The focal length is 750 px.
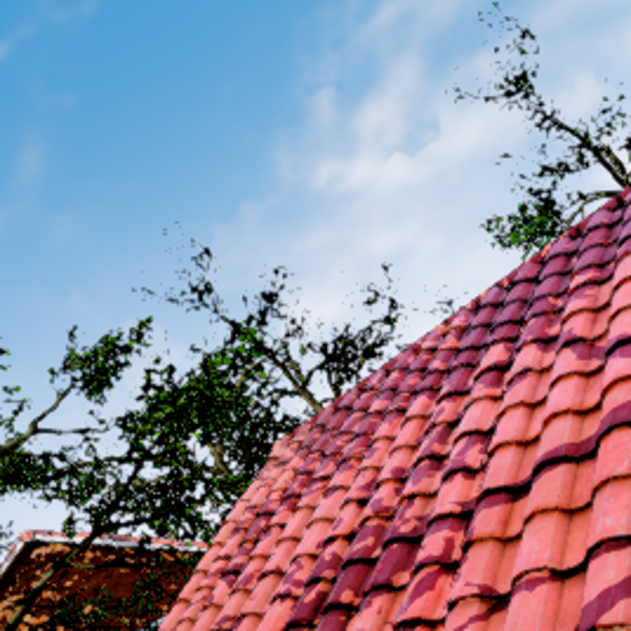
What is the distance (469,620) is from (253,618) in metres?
3.22

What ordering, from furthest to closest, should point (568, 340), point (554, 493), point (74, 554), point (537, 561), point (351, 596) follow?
point (74, 554) > point (568, 340) > point (351, 596) > point (554, 493) > point (537, 561)

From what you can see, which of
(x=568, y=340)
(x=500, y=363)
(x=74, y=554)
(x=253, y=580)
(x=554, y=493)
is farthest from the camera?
(x=74, y=554)

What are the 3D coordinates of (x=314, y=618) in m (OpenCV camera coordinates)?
(-0.01, 2.48, 5.87)

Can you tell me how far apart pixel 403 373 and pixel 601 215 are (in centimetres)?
296

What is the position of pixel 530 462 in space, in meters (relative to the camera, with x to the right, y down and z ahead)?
(1.52, 1.06, 5.22)

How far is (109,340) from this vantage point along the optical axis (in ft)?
71.3

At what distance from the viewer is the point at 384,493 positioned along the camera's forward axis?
6605 mm

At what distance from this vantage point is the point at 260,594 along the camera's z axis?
7041 mm

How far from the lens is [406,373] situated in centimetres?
950

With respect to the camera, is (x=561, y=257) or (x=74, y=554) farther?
(x=74, y=554)

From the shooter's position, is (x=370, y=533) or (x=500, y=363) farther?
(x=500, y=363)

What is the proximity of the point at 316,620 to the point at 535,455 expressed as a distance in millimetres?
2201

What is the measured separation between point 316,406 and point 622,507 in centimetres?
4687

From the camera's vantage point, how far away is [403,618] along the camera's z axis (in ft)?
15.2

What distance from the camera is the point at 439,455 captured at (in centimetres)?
644

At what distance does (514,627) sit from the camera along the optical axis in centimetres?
376

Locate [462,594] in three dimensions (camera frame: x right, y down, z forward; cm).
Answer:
(88, 169, 435)

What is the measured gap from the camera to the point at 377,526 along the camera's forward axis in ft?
20.5

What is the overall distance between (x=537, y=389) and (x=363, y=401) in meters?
3.90

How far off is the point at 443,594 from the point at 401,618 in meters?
0.32

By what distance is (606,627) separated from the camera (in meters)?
3.31
